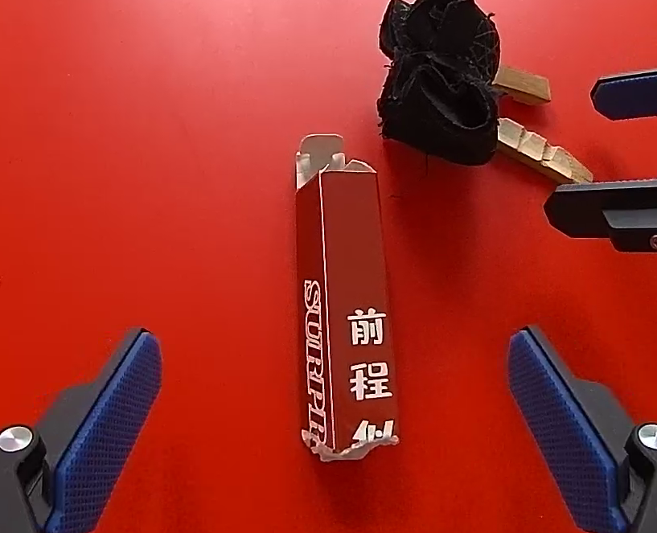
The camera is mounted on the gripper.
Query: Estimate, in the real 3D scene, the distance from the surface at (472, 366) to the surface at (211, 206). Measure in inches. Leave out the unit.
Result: 3.6
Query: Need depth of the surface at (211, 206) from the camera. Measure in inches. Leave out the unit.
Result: 5.9
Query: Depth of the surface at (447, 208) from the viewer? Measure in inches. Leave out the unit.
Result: 6.1
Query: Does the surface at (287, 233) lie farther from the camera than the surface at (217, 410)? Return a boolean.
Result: True
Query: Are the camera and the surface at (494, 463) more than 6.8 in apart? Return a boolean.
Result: False
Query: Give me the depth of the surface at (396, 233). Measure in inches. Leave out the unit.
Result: 6.0
